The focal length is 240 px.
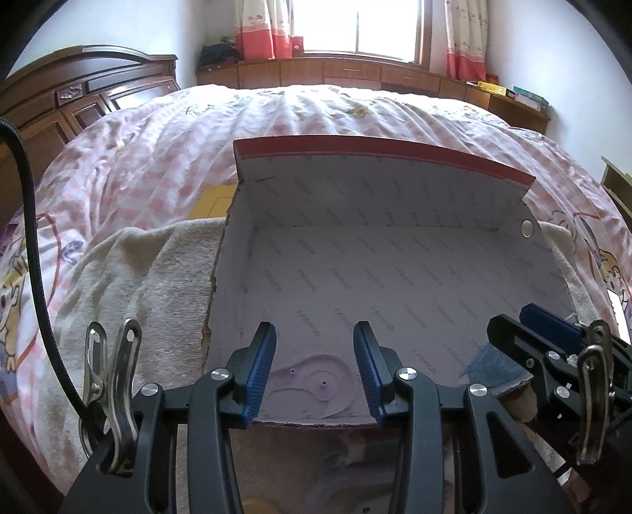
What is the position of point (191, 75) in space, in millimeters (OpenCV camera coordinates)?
(-1084, -1650, 1412)

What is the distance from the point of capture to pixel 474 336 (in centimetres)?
15.8

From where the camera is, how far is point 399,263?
0.198 meters

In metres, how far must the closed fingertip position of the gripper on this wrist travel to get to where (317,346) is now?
0.033

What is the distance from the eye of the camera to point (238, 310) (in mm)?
163

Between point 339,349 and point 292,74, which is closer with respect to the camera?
point 339,349

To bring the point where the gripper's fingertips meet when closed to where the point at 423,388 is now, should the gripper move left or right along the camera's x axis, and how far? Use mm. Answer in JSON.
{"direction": "right", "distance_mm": 36}

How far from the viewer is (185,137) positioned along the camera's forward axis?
335 millimetres

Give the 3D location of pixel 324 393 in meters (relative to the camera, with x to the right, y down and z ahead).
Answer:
(0.005, 0.080, 0.138)

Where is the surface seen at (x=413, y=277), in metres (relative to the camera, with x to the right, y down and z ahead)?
(0.081, 0.009, 0.190)

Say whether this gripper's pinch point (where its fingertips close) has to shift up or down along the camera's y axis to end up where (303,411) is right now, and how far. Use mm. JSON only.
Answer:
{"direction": "down", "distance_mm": 55}

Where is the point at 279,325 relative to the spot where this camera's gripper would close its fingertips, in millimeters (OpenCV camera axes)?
(-26, 7, 36)

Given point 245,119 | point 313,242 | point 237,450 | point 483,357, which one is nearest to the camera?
point 237,450

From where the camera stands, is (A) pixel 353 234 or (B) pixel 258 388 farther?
(A) pixel 353 234

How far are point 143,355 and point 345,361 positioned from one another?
0.155 meters

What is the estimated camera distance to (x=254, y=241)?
210 millimetres

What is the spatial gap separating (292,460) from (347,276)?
0.141 metres

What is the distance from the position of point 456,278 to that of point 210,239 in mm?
228

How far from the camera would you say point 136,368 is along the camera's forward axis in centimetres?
13.8

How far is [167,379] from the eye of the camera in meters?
0.139

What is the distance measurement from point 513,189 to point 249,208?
252mm

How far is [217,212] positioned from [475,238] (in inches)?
11.26

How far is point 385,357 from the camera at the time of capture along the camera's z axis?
0.088 meters

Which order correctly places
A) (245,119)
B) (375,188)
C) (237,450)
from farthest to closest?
(245,119) > (375,188) > (237,450)

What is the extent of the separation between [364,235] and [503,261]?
15.6 centimetres

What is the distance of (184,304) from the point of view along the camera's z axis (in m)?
0.176

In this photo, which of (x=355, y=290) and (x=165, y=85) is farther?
(x=165, y=85)
